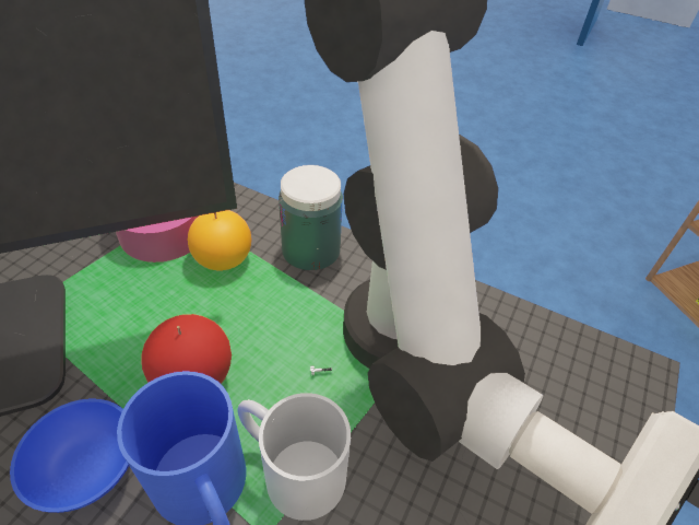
Seen from the camera, the spot at pixel (116, 245) lies at a depth of 65.2 cm.
The distance between the lens and the bowl located at (69, 457) is 46.5 cm.
Seen from the camera, the spot at pixel (82, 475) lies at a depth of 45.5 cm.
The depth of the jar located at (310, 217) is 57.0 cm.
The mug located at (301, 450) appears at a camera distance of 47.8 cm.
The distance from the camera to the spot at pixel (95, 445) is 47.3 cm.
The spot at pixel (210, 248) sits 58.3 cm from the camera.
Between the spot at pixel (97, 224) and the spot at pixel (560, 160), the greater distance from the camera belongs to the spot at pixel (560, 160).
